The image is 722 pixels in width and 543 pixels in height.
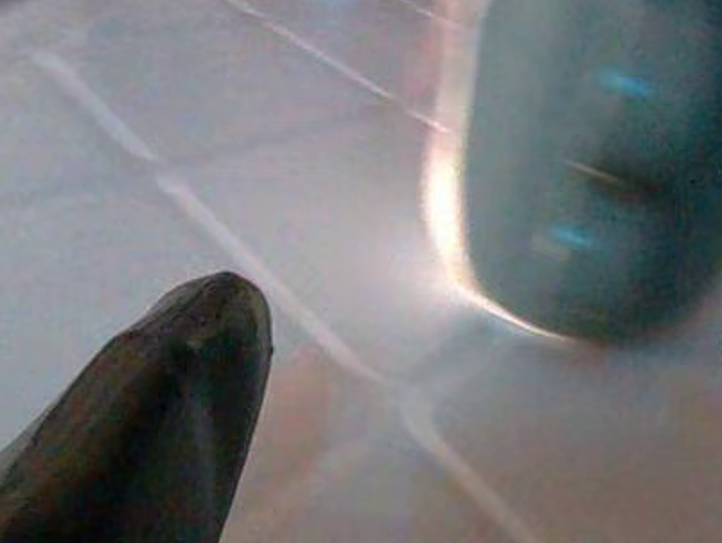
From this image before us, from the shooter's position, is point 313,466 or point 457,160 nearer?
point 313,466

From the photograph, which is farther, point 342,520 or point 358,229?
point 358,229

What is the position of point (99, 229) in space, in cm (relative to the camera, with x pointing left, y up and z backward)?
(6.6, 1.1, -19.3)

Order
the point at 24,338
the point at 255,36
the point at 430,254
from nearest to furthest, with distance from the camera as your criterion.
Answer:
1. the point at 24,338
2. the point at 430,254
3. the point at 255,36

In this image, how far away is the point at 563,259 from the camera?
0.507 feet

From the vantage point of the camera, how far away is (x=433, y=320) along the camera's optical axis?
175mm

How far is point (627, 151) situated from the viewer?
0.14m

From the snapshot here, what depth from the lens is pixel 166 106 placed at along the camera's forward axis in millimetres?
263

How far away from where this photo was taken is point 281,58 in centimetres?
31.7

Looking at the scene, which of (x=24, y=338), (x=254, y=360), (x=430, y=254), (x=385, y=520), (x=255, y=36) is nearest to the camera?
(x=254, y=360)

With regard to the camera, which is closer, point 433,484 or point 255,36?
point 433,484

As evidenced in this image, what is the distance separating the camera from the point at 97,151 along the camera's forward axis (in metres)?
0.23

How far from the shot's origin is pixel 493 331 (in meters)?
0.17

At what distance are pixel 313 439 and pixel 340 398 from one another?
13 mm

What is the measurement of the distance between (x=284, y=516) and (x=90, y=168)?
139 mm

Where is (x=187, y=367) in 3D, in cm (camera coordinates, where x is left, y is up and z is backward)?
(1.7, -1.0, -7.5)

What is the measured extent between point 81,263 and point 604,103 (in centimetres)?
12.3

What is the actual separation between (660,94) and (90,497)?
11.6 cm

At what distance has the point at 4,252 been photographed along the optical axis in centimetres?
17.9

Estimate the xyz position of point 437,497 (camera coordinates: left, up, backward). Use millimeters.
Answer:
(-14, -40, -128)

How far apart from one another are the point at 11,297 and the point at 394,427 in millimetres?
87

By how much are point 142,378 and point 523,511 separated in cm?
8.0

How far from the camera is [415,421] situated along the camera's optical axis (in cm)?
14.4
